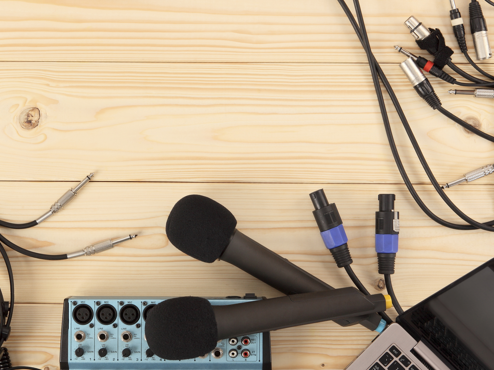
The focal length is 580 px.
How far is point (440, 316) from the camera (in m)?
0.60
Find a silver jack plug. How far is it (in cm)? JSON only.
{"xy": [65, 198], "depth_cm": 67.9}
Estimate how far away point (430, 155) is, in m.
0.70
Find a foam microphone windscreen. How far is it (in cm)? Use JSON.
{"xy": [181, 328], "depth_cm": 53.3}
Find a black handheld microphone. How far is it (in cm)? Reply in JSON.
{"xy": [244, 319], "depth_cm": 54.9}
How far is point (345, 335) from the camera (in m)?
0.68
